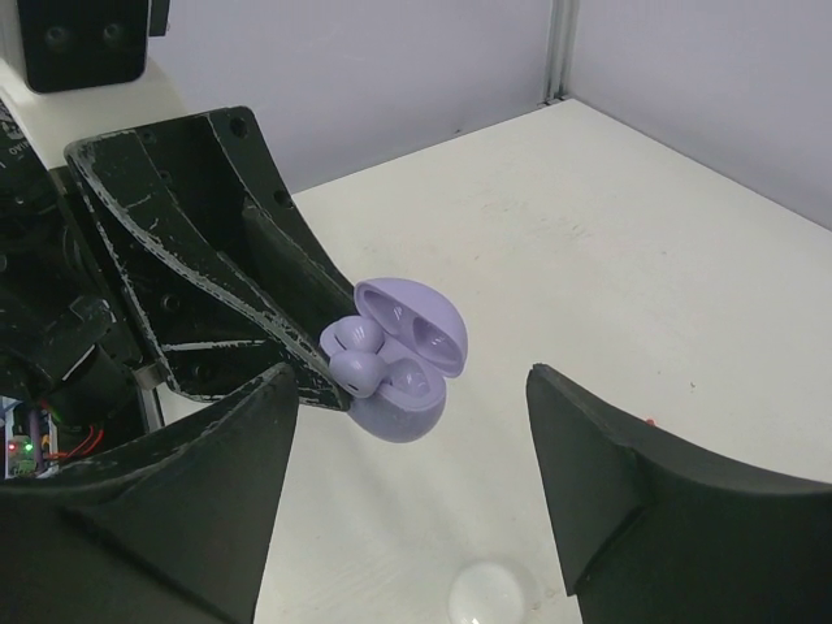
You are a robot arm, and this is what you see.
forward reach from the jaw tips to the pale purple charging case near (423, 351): 1.5 cm
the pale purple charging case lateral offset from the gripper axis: 0.3 cm right
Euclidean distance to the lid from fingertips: 2.2 cm
